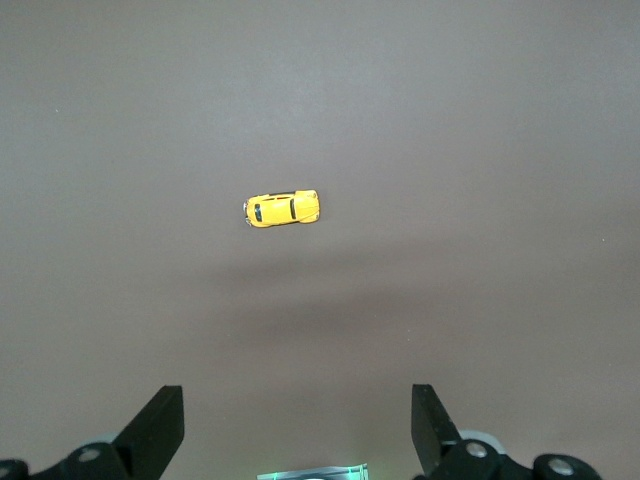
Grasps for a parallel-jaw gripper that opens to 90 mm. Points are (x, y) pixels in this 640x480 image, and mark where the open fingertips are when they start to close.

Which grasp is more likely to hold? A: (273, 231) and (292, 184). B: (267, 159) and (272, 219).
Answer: A

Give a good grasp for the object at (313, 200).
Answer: [[280, 185], [283, 229]]

